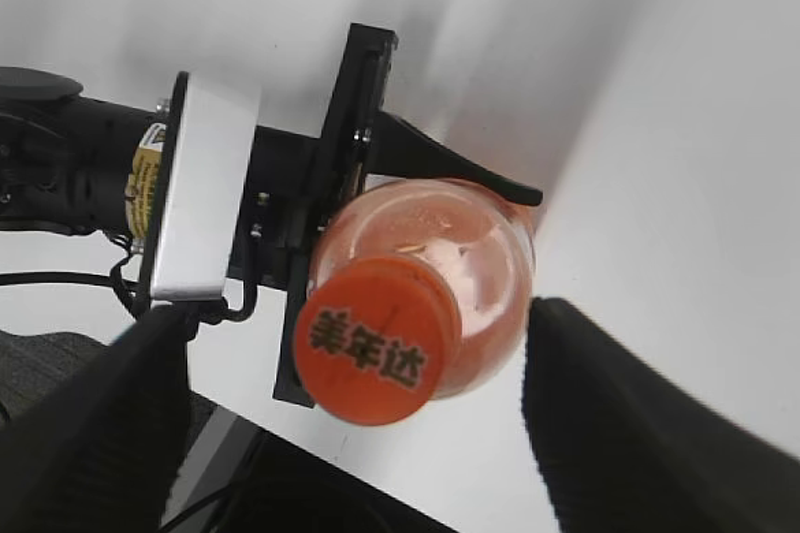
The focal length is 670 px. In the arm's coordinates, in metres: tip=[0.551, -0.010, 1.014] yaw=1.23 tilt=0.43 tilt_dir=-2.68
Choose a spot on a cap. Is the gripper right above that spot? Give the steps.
Cap: at (376, 346)
Where the gripper would land: (362, 346)
Offset right in the picture ≈ 0.002 m
Offset up in the picture ≈ 0.000 m
Picture right, in the arm's axes = (cos(yaw), sin(yaw)) = (cos(1.23), sin(1.23)) = (0.334, 0.942)
Picture up, in the arm's axes = (-sin(yaw), cos(yaw)) = (-0.942, 0.334)
Move = offset right × picture right + offset up × picture up = 0.002 × (0.334, 0.942) + 0.000 × (-0.942, 0.334) = (0.001, 0.002) m
New position = tip + move = (0.551, -0.010) + (0.001, 0.002) = (0.552, -0.008) m
Length of the move = √(0.001² + 0.002²) = 0.002 m
Lined up (within 0.02 m)? 0.002 < 0.02, so yes
